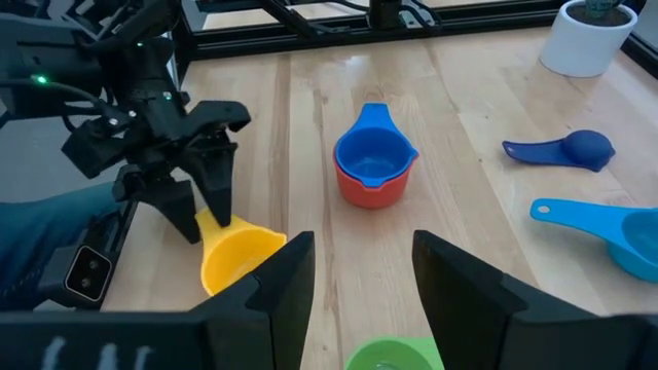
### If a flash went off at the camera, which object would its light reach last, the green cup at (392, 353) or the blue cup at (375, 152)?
the blue cup

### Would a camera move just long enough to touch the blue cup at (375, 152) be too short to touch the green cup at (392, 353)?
no

